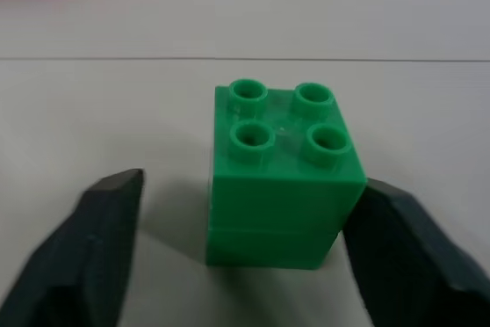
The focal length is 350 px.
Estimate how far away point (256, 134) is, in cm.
8.2
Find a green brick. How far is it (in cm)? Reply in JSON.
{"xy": [284, 185], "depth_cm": 7.5}
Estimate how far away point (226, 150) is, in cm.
8.0
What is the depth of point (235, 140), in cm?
7.6
